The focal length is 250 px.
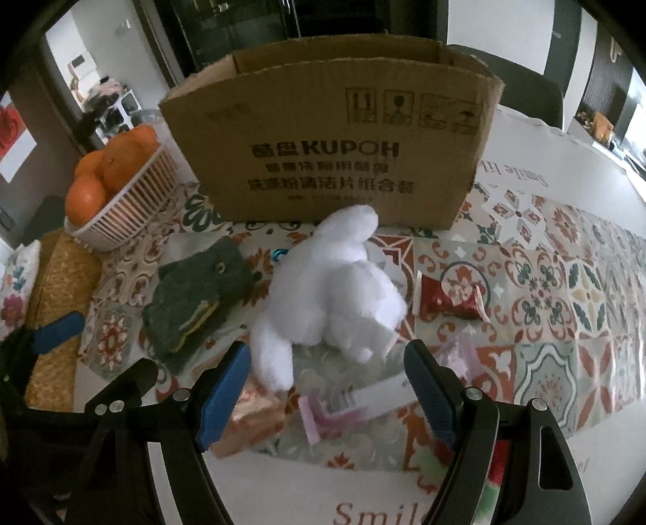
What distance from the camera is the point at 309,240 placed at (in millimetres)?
169

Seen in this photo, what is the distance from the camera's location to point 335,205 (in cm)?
20.4

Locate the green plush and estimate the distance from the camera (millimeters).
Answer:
(198, 295), 190 millimeters

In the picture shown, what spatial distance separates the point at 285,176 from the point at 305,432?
19.3 cm

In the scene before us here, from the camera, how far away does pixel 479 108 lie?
0.098 m

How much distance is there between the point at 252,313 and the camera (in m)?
0.203

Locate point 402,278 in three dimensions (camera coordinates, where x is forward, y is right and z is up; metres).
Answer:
(0.201, 0.063, -0.001)

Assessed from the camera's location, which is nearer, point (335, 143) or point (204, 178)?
point (335, 143)

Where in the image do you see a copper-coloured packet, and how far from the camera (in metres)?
(250, 420), 0.139 metres

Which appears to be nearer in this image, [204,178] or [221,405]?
[221,405]

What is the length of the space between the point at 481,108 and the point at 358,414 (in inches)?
7.98

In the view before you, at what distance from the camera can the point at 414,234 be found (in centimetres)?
21.9

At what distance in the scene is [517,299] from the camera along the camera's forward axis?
17.8 cm

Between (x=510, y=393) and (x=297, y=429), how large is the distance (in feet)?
0.567

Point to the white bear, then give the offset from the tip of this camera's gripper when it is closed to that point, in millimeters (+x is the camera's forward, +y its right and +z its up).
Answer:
[335,291], offset (14, 4, 29)

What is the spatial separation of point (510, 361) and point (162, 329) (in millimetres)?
289

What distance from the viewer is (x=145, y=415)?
6.1 centimetres

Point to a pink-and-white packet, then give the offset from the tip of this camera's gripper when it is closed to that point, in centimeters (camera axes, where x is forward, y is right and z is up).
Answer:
(351, 408), offset (1.5, 1.5, -4.7)

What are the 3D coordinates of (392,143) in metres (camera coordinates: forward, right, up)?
(0.138, 0.042, 0.086)

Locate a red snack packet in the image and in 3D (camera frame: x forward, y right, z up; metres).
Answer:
(448, 299), at (0.170, 0.091, -0.016)

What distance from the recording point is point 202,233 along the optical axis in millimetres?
252

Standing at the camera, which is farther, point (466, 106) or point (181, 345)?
point (181, 345)
